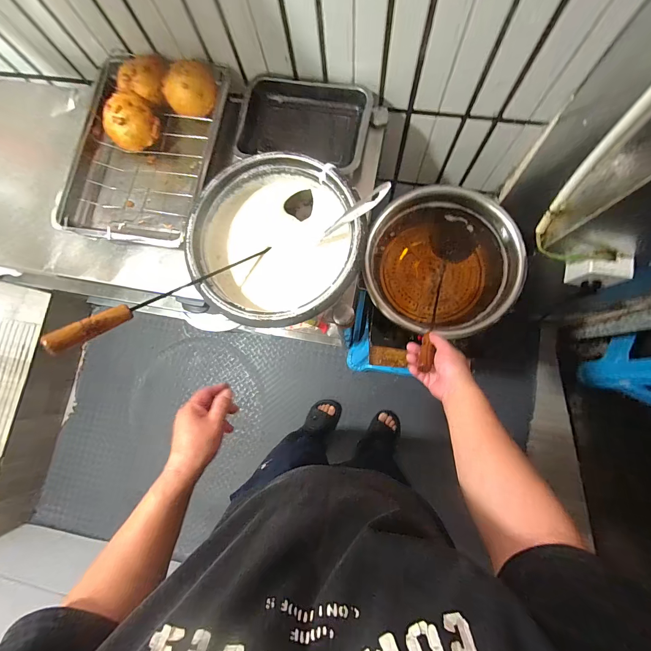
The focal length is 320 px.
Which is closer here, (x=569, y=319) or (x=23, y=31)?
(x=23, y=31)

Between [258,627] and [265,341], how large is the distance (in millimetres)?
1166

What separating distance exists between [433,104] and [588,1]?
0.25 metres

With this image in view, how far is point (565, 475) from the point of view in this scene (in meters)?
1.18

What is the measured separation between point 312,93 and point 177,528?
31.03 inches

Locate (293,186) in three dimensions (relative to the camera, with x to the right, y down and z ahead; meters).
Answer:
(-0.054, -0.233, 0.530)

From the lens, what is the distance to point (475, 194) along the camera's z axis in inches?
29.73

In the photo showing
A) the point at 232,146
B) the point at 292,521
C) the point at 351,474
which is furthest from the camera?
the point at 232,146

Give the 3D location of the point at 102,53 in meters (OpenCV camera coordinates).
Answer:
(-0.480, -0.586, 0.681)

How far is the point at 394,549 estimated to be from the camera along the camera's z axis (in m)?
0.26

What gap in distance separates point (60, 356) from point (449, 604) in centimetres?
157.1

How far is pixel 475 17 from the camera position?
0.49 metres

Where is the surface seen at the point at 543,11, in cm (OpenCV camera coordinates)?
(31.4, -45.3, 46.0)

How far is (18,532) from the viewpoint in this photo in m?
1.17

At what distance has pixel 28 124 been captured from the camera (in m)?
0.74

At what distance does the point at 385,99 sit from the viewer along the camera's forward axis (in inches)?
25.87

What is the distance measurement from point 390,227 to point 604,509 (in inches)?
56.46

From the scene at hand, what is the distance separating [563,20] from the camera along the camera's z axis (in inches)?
18.41

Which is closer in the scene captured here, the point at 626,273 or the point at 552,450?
the point at 626,273

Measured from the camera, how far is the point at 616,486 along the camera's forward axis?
1238 mm

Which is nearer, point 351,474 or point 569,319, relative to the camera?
point 351,474

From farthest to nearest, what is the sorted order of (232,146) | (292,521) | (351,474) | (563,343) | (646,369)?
(563,343), (646,369), (232,146), (351,474), (292,521)

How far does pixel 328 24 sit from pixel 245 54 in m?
0.18
